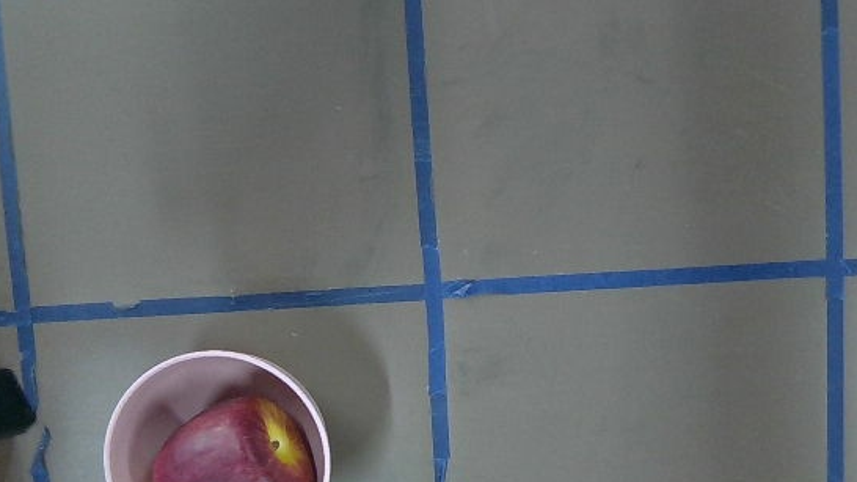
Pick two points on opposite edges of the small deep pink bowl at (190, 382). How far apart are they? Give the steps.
Physical span ≈ 11.7 cm
Edges: (104, 460), (328, 460)
Apparent span = 328 - 104 = 224 px
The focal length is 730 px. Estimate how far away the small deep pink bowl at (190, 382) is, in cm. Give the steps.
Distance = focal length × physical span / apparent span = 730 × 11.7 / 224 = 38.1 cm
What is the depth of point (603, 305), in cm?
42.7
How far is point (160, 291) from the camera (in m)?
0.428
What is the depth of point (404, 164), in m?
0.420
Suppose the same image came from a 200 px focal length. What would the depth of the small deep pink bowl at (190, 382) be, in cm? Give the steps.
Distance = focal length × physical span / apparent span = 200 × 11.7 / 224 = 10.4 cm
